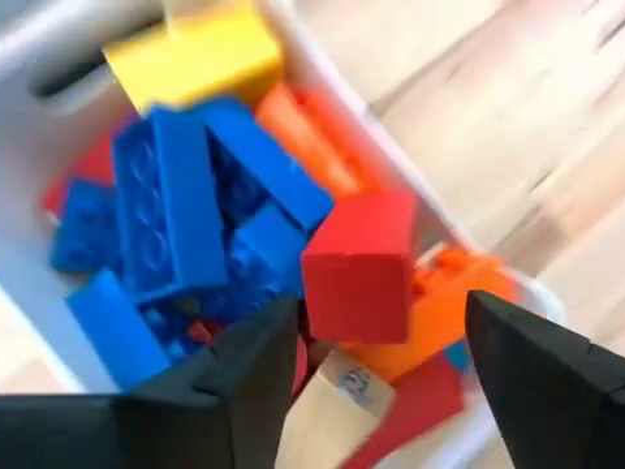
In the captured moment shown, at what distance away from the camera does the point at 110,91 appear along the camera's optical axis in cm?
17.2

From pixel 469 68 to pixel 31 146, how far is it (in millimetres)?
219

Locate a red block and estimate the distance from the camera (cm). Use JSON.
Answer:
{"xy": [358, 266], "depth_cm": 12.1}

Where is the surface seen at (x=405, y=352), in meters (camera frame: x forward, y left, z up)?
(0.145, -0.033, -0.041)

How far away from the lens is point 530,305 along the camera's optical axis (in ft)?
0.494

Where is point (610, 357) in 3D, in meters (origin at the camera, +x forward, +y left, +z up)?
(0.065, -0.049, -0.020)

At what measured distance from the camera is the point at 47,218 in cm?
17.7

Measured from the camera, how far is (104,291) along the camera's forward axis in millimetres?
152

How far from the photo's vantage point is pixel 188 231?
0.462ft

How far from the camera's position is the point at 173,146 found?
14.7 cm

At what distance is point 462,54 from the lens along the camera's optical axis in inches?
9.41

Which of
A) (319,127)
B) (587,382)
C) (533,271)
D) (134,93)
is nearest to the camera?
(587,382)

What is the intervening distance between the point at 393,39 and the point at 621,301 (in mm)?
199

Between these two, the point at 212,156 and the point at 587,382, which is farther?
the point at 212,156

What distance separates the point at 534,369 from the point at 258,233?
0.099 metres

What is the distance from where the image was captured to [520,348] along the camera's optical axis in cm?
7.6

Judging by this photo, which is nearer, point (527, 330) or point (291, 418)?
point (527, 330)

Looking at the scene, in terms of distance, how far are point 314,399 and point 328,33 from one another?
194mm
